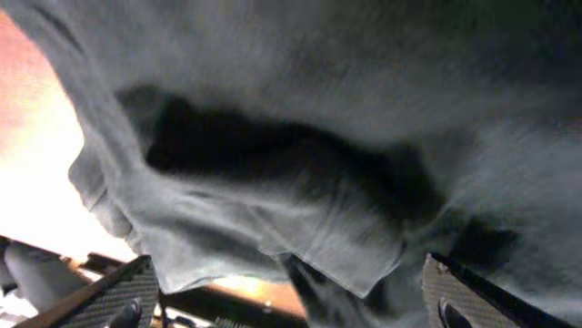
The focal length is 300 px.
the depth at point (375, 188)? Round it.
9 cm
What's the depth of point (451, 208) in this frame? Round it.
9 cm
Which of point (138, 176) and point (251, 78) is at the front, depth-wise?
point (251, 78)
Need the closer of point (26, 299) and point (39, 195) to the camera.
point (39, 195)
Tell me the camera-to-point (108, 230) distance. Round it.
18 cm
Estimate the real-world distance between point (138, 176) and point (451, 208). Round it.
13 cm
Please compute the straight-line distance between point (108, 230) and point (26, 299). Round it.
154 cm
